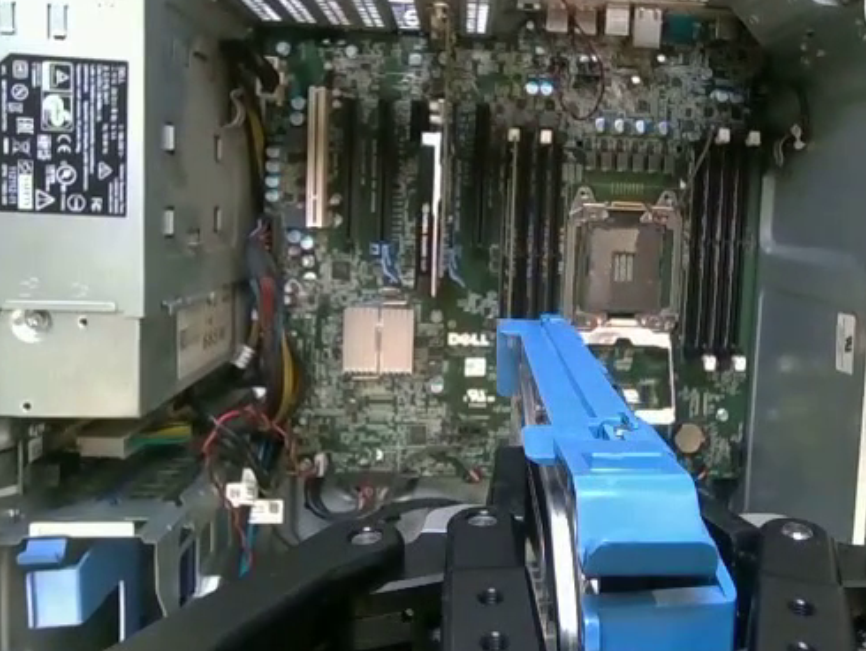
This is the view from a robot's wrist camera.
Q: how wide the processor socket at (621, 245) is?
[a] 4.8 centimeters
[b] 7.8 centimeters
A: [b] 7.8 centimeters
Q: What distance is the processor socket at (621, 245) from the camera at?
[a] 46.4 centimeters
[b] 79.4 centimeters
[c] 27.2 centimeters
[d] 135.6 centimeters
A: [a] 46.4 centimeters
